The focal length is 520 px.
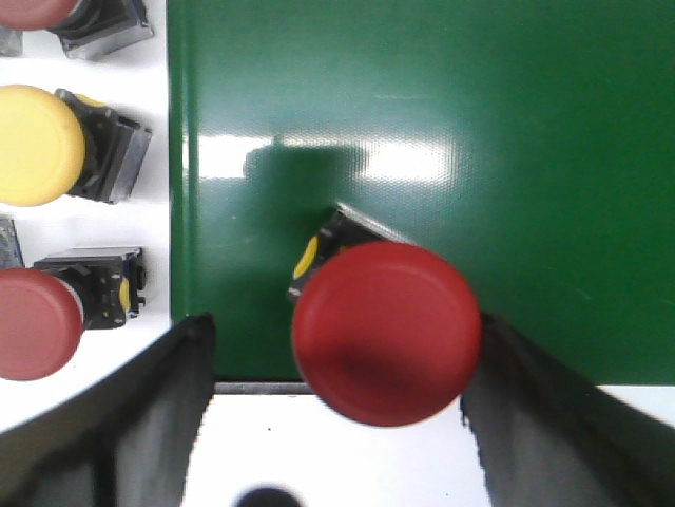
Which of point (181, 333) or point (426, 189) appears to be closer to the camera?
point (181, 333)

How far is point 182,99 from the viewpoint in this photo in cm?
17.0

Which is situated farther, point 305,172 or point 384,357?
point 305,172

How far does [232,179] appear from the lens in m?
0.172

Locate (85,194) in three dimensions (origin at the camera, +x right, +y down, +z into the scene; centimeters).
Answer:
(-9.8, -1.4, 20.2)

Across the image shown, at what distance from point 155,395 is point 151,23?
192 mm

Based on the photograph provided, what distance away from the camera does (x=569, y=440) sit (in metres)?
0.076

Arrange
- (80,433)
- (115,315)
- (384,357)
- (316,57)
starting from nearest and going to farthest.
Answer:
(80,433), (384,357), (316,57), (115,315)

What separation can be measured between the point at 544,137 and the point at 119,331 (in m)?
0.203

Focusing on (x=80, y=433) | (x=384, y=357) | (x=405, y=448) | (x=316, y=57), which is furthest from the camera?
(x=405, y=448)

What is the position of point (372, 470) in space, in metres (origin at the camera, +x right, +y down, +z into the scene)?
(0.017, 0.119, 0.259)

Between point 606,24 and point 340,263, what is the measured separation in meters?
0.131

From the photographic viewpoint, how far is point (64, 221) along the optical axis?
0.239 meters

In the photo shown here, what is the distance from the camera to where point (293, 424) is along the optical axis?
0.255 metres

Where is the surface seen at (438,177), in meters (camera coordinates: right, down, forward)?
(0.034, -0.018, 0.174)

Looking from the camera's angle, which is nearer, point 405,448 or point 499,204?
point 499,204

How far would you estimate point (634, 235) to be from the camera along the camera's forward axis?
0.178 m

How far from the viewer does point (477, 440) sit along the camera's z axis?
0.111 m

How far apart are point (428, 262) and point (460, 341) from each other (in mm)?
17

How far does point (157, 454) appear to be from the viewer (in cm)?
8.8

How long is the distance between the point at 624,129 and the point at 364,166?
88 millimetres

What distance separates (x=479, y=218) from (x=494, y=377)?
0.081m

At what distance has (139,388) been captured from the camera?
0.280 ft
